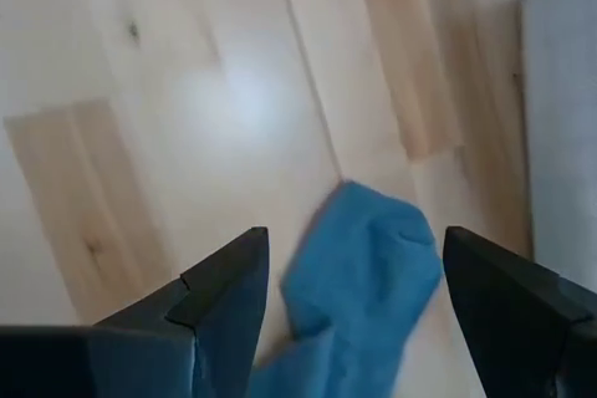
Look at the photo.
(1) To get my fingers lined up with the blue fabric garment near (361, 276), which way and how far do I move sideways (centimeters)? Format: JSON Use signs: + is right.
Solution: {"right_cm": 1.3}
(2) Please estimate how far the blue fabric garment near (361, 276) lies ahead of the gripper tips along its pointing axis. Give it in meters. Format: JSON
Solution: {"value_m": 0.082}
